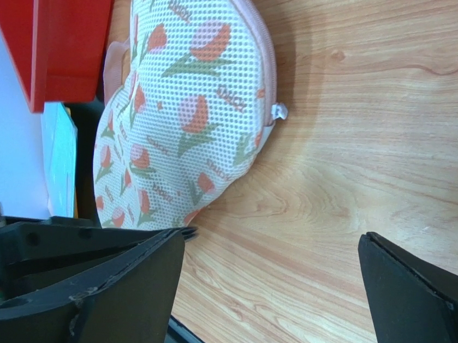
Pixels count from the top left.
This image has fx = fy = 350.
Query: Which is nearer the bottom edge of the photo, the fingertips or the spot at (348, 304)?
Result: the spot at (348, 304)
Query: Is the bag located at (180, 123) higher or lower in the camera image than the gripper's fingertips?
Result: higher
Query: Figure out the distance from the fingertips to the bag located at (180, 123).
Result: approx. 124 millimeters
